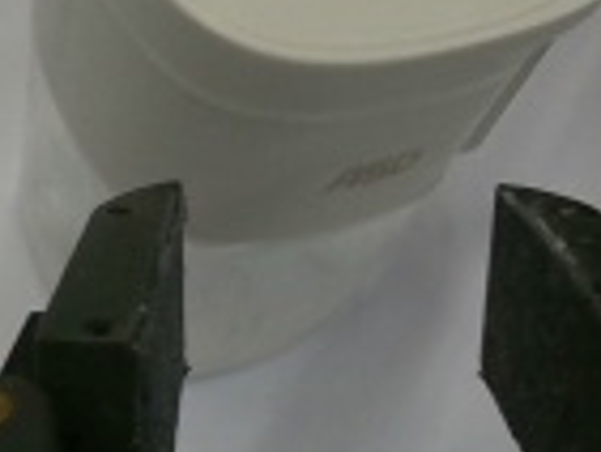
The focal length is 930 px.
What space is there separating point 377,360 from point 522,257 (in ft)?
0.434

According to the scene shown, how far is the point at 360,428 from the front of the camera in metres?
0.219

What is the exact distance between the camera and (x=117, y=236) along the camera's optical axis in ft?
0.315

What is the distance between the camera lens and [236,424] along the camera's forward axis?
210 millimetres

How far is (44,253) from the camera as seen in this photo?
0.209 m

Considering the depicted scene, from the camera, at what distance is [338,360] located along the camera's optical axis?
22.6 centimetres

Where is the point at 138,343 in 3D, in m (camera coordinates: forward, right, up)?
(0.076, -0.014, -0.010)

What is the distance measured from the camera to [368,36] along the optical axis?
0.428 ft

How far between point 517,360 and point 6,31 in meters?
0.190

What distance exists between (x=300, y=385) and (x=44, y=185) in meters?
0.076

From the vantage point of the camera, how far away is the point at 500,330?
0.110 m

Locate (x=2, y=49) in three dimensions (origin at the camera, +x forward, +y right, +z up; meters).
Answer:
(0.244, -0.080, 0.047)

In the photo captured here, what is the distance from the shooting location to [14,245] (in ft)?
0.710

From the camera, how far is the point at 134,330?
77mm

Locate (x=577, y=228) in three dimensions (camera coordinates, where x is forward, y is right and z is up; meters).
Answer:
(0.096, 0.028, 0.000)
